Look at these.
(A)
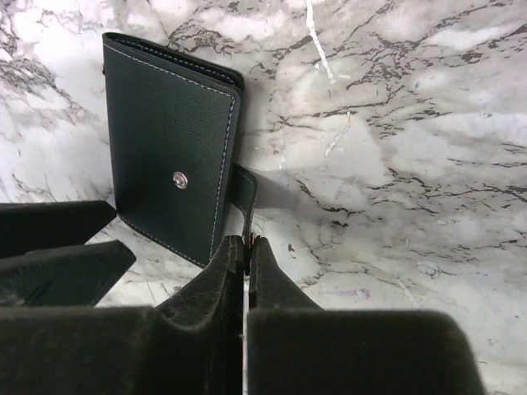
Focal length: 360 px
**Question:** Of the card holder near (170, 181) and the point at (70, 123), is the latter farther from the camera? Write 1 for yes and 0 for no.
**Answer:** 1

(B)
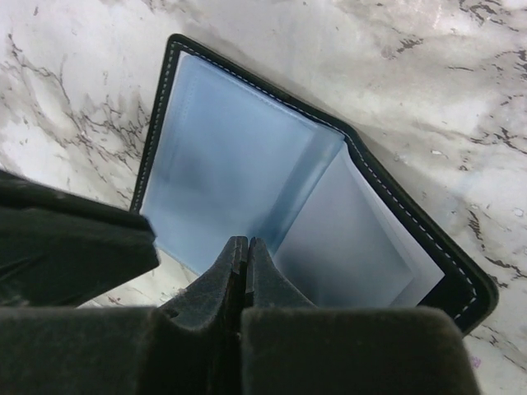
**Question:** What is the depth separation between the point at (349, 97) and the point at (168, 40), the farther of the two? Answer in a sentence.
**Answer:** Measured from the camera, the point at (168, 40) sits behind the point at (349, 97) by 2.9 cm.

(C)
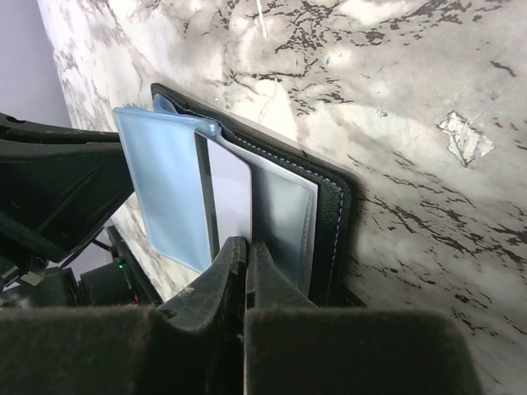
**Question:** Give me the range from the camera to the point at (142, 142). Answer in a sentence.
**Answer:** The estimated depth of the point at (142, 142) from the camera is 18.6 cm.

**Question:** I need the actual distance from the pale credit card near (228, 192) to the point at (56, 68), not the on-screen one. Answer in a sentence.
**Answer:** The vector from the pale credit card near (228, 192) to the point at (56, 68) has a length of 51.5 cm.

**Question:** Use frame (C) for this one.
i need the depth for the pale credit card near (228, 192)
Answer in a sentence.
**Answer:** The pale credit card near (228, 192) sits 15.9 cm from the camera.

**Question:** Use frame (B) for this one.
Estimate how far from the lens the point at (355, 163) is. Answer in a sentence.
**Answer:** Seen from the camera, the point at (355, 163) lies at a depth of 12.9 cm.

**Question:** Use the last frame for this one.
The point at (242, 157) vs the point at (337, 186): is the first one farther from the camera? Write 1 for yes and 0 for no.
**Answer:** 1

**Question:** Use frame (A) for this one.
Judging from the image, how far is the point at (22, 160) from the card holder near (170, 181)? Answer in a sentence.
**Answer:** The real-world distance between the point at (22, 160) and the card holder near (170, 181) is approximately 18.5 cm.

